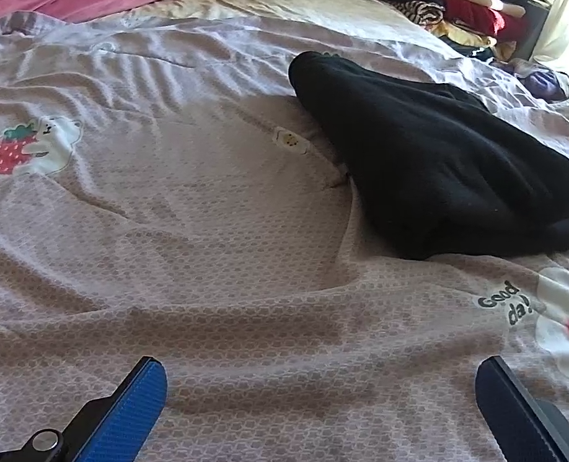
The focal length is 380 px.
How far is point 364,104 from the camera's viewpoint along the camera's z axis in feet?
0.852

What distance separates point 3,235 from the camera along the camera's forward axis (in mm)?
183

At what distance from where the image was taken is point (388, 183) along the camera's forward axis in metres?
0.221

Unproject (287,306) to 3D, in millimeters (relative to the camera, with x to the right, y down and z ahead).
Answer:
(1, 34, 170)

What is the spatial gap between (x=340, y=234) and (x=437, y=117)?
111 mm

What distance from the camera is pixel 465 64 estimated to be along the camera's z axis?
25.12 inches

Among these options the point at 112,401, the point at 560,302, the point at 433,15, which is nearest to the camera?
the point at 112,401

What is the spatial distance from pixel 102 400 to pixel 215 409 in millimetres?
68

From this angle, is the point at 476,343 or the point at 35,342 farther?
the point at 476,343

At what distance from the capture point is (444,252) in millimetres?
224

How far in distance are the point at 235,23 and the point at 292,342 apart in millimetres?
548

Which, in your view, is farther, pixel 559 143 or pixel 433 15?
pixel 433 15

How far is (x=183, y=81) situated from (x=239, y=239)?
0.754ft

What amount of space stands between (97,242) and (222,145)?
131 millimetres

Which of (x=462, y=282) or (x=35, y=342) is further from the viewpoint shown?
(x=462, y=282)

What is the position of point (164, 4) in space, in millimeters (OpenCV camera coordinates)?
(-302, -554, 786)

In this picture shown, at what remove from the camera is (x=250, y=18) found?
0.573 metres

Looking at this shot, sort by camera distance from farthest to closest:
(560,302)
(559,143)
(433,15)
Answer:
(433,15) > (559,143) > (560,302)

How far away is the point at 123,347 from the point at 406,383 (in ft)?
0.420

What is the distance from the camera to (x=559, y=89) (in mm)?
1259

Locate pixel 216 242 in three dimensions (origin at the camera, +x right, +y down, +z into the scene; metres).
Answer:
(-0.039, 0.006, 0.216)

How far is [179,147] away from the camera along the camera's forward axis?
0.283 m

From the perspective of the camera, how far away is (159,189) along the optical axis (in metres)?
0.243
